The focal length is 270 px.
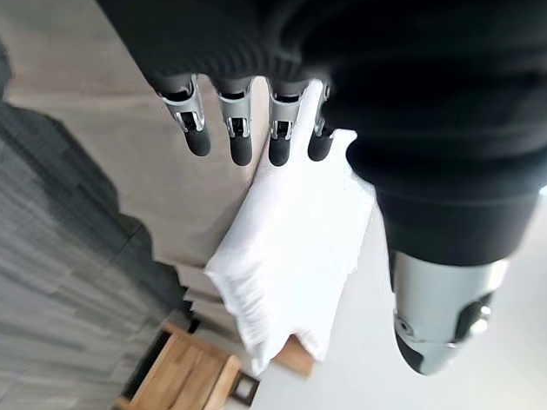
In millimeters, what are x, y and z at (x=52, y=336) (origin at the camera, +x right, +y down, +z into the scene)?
(-692, 414, 848)

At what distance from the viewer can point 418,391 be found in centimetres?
110.4

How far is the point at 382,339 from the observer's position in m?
1.233

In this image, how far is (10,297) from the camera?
71.9 cm

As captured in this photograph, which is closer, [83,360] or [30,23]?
[30,23]

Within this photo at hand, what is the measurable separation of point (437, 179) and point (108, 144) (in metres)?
0.530

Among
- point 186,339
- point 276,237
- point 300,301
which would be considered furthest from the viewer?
point 186,339

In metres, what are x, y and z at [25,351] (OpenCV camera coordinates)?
(-0.725, 0.430, 0.786)

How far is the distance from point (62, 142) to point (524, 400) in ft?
6.155

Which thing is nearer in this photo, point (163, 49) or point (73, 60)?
point (163, 49)

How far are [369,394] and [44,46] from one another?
145.8 cm

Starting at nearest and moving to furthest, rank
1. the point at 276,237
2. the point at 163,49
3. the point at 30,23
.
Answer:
the point at 163,49, the point at 30,23, the point at 276,237

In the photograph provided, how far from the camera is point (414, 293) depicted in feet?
0.272

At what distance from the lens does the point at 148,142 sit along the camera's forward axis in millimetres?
447

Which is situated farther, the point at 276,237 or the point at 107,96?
the point at 276,237

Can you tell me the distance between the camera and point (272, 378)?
1.215 meters

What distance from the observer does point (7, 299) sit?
0.717 metres

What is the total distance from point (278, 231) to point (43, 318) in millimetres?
797

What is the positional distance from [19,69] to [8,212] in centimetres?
43.0

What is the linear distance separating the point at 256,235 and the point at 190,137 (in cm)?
36.1

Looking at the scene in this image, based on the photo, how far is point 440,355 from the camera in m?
0.095

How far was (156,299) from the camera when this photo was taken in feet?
3.946

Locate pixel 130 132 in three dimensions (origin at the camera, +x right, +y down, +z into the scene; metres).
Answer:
(-0.224, -0.113, 0.442)
